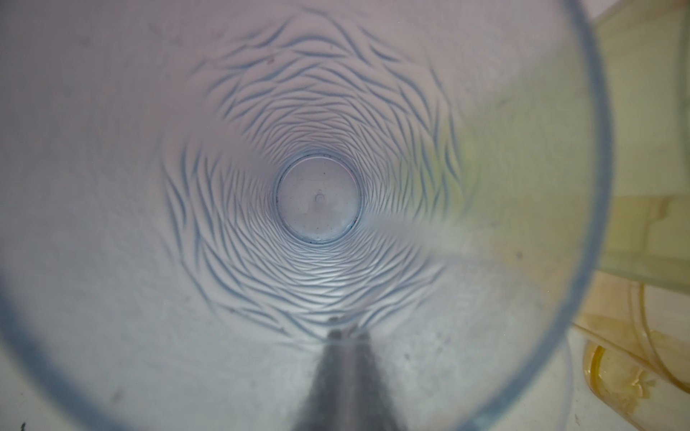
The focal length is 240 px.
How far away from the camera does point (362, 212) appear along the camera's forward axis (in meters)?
0.161

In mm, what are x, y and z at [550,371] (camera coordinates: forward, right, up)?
(193, 162, -120)

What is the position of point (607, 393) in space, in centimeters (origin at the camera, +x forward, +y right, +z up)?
(18.4, 19.9, -13.0)

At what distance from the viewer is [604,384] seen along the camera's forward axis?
18.6cm

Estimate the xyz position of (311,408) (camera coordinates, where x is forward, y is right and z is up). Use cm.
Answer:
(5.8, -0.9, -4.4)

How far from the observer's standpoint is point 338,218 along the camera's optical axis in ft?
0.552

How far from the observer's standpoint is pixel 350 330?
0.072m

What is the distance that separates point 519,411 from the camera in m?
0.190

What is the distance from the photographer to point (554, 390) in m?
0.194

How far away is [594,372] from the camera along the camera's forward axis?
19.1 cm

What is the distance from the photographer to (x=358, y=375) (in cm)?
6.2

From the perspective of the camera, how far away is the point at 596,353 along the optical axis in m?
0.191
